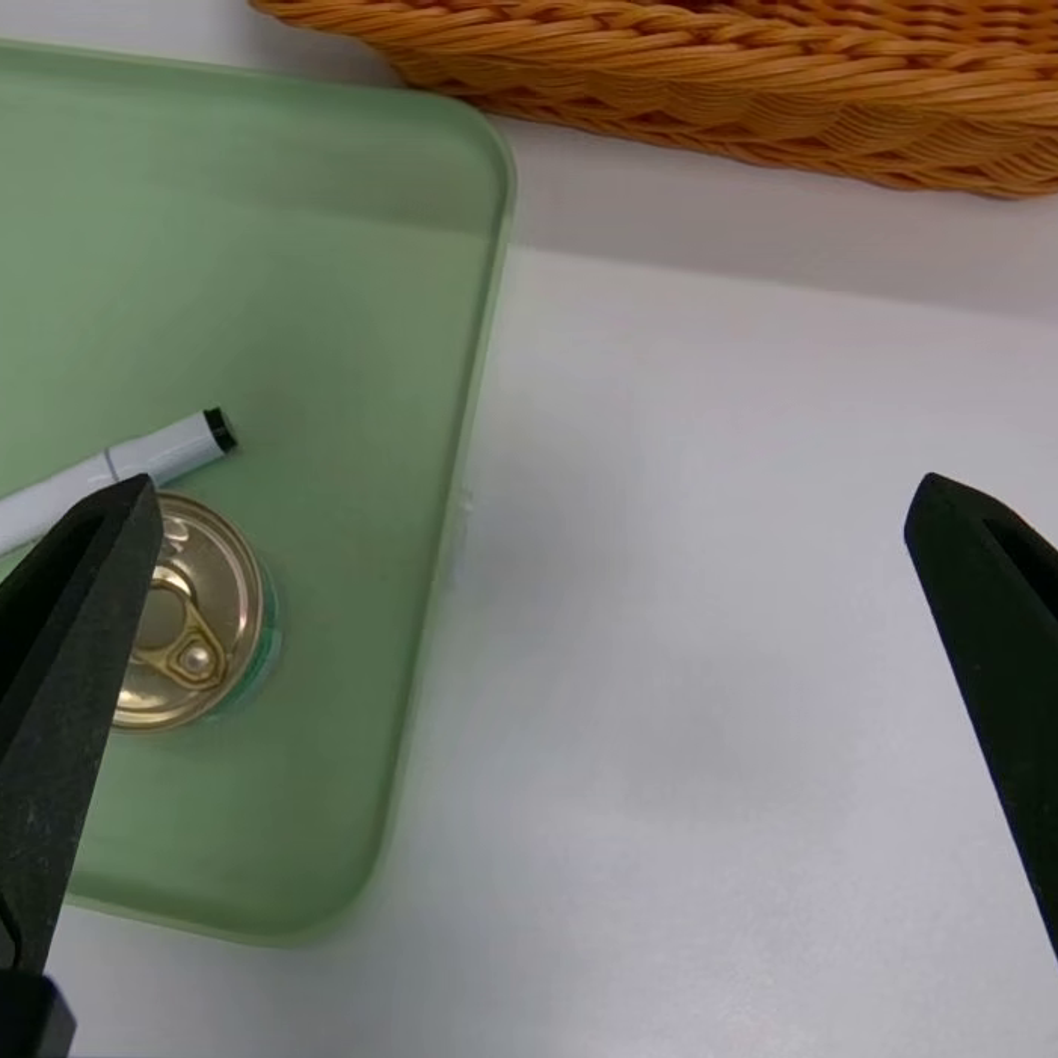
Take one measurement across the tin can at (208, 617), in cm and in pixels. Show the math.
Real size: about 5.5 cm
Opposite edges: (187, 722), (228, 522)
Size in the image = sqrt((228 - 187)^2 + (722 - 522)^2) = 204 px
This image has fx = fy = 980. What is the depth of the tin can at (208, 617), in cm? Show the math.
Distance = focal length * real size / size in the image = 980 * 5.5 / 204 = 26.4 cm
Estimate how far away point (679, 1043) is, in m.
0.27
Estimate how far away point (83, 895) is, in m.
0.28
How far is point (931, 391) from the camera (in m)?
0.30
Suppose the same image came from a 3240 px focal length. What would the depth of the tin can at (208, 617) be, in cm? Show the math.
Distance = focal length * real size / size in the image = 3240 * 5.5 / 204 = 87.4 cm
